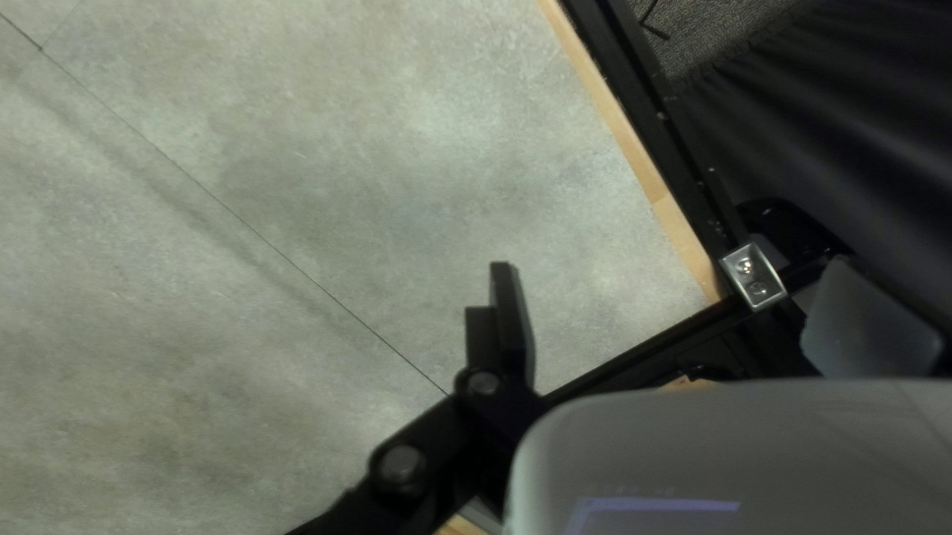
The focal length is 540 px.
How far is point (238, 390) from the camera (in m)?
0.32
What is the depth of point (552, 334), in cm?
30.8
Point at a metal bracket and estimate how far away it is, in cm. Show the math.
Location: (751, 274)
Opposite edges: (735, 249), (771, 304)
Apparent span = sqrt((771 - 735)^2 + (304 - 249)^2) = 66 px
Physical span: about 3.4 cm
Depth = focal length * physical span / apparent span = 540 * 3.4 / 66 = 27.8 cm
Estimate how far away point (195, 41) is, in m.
0.21
